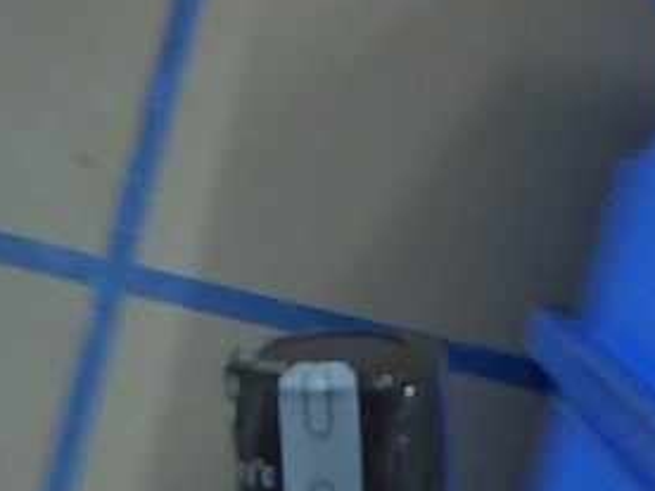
**Question:** What's the distance to the capacitor located at (395, 421) from the camera position, in centimeters? Leave out the unit.
**Answer:** 14.1

**Question:** Find the distance between the surface at (212, 183) and the camera. Answer in centimeters. Leave out the unit.
**Answer:** 33.8

**Question:** how far away is the surface at (84, 447) from the camera in this shot
Answer in centimeters. Leave out the unit.
**Answer:** 35.1

**Question:** I'd like to know the distance between the capacitor located at (395, 421) and the surface at (110, 100). Answer in centimeters. Leave out the unit.
**Answer:** 21.6

**Question:** How far is the surface at (388, 283) from where the picture was taken, in centimeters? Leave out the unit.
**Answer:** 34.7

**Question:** the surface at (637, 1) further than 16cm from cam
**Answer:** Yes.

